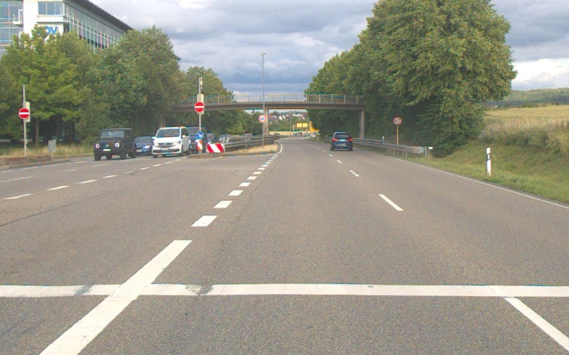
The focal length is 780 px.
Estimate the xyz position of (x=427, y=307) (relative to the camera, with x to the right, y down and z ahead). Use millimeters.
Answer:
(1261, 1091, 6862)

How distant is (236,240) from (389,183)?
12.8 m

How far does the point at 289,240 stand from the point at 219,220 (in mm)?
2878

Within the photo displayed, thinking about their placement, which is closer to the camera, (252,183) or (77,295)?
(77,295)

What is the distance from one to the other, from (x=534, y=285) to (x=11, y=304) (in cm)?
499

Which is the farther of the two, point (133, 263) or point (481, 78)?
point (481, 78)

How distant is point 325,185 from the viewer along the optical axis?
22184 mm

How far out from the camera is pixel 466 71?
49.3m

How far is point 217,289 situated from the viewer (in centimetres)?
762

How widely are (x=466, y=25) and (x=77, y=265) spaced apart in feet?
147

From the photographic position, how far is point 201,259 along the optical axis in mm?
9351

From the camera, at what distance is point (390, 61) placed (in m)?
49.5

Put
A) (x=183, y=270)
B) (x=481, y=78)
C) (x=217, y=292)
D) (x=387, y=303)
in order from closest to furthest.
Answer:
(x=387, y=303) → (x=217, y=292) → (x=183, y=270) → (x=481, y=78)

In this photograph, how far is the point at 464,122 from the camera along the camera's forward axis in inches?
1935

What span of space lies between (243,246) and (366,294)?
10.7 ft

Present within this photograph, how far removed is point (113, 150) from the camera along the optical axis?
50.3 m

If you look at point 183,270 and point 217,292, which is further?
point 183,270

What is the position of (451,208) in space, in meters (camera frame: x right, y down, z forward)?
(3.42, 0.60, 15.85)

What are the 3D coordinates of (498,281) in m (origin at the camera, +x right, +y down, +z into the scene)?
(2.21, 1.02, 7.98)

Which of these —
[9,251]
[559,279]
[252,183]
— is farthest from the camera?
[252,183]

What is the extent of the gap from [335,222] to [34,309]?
6.90m

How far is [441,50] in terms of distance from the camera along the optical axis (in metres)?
47.9

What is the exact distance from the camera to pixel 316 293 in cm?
735
